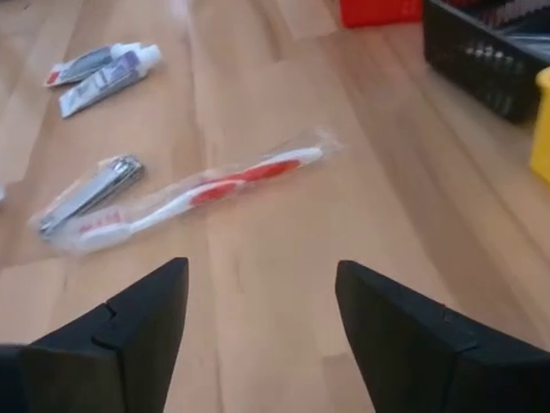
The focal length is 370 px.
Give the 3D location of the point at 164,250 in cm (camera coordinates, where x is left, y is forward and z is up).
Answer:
(6.4, 21.1, -2.6)

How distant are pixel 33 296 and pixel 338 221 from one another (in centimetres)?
17.9

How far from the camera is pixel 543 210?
0.20m

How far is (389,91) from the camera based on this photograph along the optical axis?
10.96 inches

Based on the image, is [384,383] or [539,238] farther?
[539,238]

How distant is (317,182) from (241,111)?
9.2cm

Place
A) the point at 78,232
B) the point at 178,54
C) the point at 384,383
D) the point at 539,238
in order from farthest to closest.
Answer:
1. the point at 178,54
2. the point at 78,232
3. the point at 539,238
4. the point at 384,383

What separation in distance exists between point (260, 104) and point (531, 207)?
0.593 feet

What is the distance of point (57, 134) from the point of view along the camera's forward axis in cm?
29.1

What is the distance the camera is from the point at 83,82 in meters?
0.32

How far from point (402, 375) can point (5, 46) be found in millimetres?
529

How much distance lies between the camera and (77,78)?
33.1 cm

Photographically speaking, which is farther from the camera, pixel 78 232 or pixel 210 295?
pixel 78 232

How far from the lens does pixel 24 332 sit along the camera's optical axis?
18.7 cm

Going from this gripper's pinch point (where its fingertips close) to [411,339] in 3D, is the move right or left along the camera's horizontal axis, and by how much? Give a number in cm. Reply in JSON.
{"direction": "right", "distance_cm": 2.7}

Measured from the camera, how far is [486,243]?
0.645 feet

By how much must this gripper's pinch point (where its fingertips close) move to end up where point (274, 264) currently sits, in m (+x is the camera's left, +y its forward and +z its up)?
(0.000, 0.090, -0.012)

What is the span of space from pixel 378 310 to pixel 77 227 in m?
0.20

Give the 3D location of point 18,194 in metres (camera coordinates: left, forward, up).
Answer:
(0.187, 0.253, 0.009)

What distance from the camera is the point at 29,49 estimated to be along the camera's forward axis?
1.292ft

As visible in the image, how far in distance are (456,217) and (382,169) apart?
0.163ft

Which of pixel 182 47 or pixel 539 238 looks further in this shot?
pixel 182 47

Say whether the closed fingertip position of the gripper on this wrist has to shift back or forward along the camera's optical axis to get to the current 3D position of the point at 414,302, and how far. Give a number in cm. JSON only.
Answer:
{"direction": "back", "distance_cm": 2.8}

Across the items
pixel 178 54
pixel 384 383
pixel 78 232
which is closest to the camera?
pixel 384 383

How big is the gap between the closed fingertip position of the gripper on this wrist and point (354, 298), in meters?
0.03

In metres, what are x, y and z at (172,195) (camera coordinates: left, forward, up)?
(0.067, 0.237, 0.007)

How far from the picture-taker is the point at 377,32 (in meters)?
0.33
